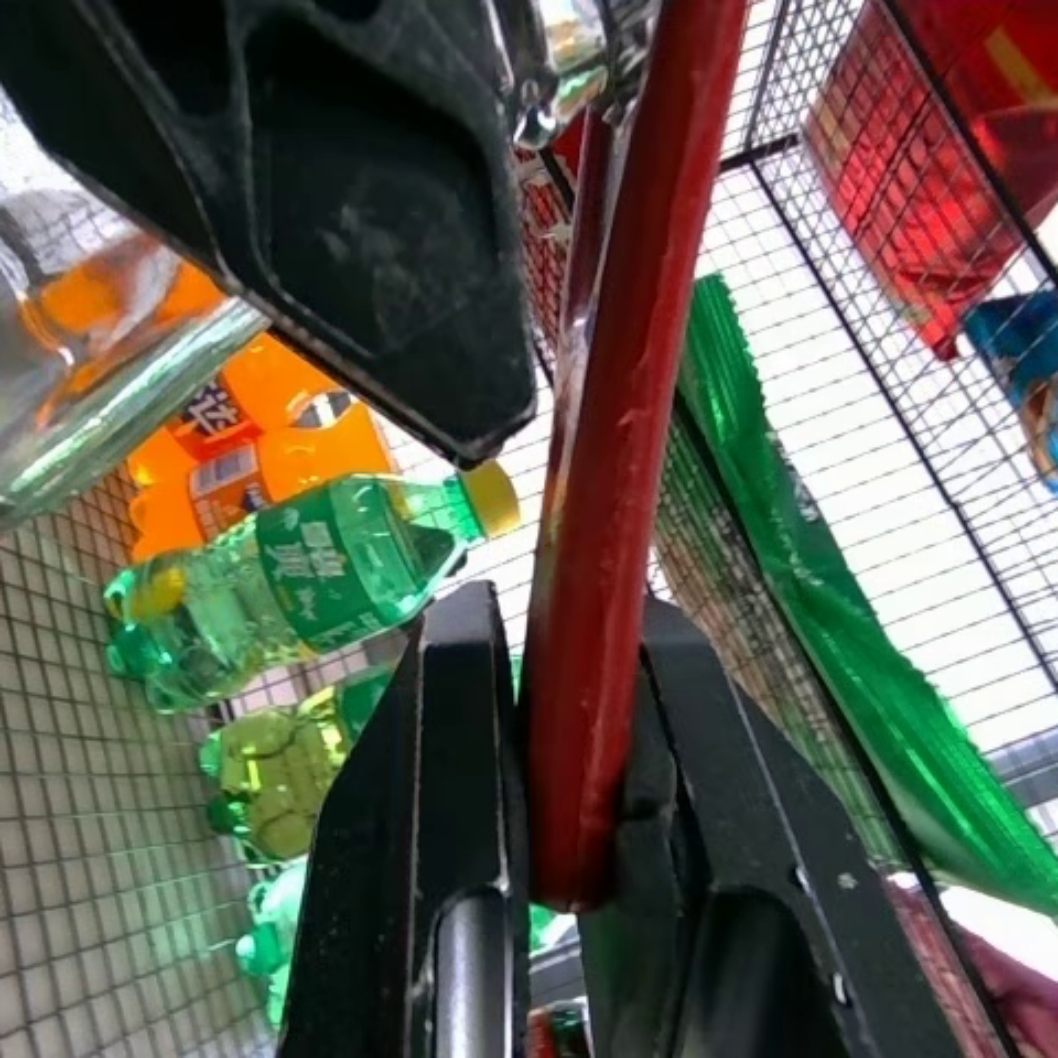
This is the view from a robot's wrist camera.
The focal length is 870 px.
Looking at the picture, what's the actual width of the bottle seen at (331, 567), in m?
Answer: 0.057 m
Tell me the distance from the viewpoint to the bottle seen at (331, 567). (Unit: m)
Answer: 0.308 m
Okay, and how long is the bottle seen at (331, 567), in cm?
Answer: 16.1 cm
